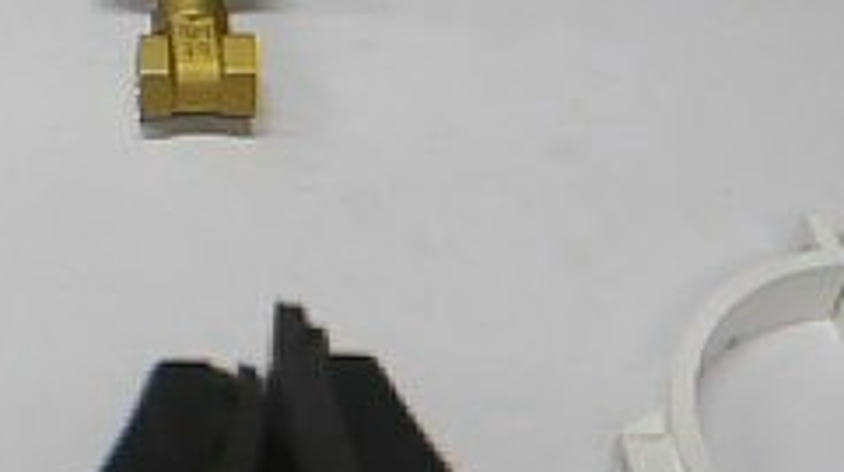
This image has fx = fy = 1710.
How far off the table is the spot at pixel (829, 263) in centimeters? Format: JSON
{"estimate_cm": 2}
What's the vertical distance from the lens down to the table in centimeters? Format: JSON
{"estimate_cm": 33}
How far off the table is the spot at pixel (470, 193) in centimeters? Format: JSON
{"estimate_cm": 0}
